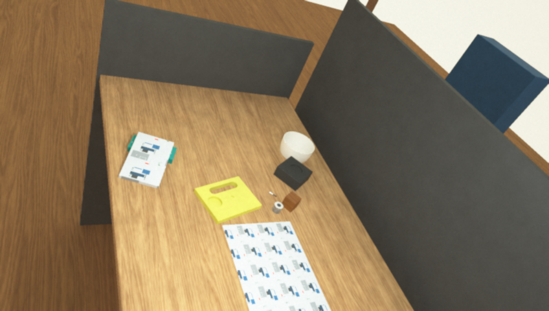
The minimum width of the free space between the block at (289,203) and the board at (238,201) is 7.4 cm.
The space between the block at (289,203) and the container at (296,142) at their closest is 18.4 cm.
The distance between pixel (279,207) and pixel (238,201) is 12.1 cm.
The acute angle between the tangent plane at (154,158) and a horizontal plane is 9 deg.
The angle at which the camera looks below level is 36 deg.
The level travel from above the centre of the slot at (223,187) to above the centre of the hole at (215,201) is 6.5 cm.
